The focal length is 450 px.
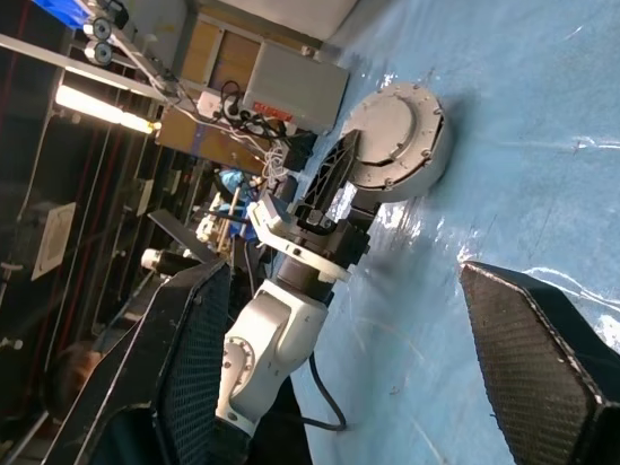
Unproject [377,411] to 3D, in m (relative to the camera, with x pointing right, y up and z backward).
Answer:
(0.045, -0.120, -0.301)

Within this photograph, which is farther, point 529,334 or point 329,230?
point 329,230

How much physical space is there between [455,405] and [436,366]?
0.096 feet

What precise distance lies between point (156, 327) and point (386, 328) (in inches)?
10.66

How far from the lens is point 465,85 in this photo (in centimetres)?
32.6

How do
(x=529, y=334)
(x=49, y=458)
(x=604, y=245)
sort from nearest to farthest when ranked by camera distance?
(x=49, y=458)
(x=529, y=334)
(x=604, y=245)

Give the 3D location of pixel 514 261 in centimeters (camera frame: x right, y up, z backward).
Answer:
(10.2, -1.4, -22.5)

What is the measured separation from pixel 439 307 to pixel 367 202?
10.2 cm

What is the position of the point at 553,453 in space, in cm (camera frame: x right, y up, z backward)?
(3.7, -3.3, -6.8)

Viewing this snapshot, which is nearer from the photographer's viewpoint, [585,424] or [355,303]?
[585,424]

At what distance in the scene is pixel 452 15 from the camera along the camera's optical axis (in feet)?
1.308

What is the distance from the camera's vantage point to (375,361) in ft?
1.071

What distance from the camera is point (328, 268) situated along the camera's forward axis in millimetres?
320

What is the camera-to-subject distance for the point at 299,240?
328 millimetres

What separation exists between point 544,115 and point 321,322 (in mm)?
194

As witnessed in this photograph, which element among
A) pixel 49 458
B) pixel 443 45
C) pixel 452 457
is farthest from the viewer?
pixel 443 45

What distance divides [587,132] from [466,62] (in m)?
0.156

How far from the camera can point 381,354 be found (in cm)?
32.2

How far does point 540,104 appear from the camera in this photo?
0.242 meters

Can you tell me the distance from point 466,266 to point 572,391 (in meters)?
0.039

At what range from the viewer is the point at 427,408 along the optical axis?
0.821 feet

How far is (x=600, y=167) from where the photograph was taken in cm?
19.2
